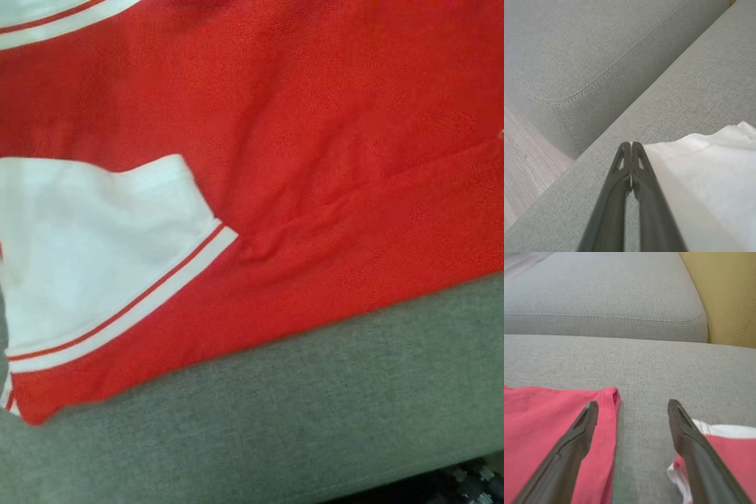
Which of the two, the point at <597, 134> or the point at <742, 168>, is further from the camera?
point at <597, 134>

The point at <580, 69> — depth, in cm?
28.2

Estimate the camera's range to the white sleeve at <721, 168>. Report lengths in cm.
13.6

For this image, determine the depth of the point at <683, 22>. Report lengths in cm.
34.6

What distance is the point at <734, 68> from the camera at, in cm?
19.5

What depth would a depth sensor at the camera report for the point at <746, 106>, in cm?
16.5

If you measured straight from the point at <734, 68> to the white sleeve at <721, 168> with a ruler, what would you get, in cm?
12.5

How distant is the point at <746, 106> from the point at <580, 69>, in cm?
24.0

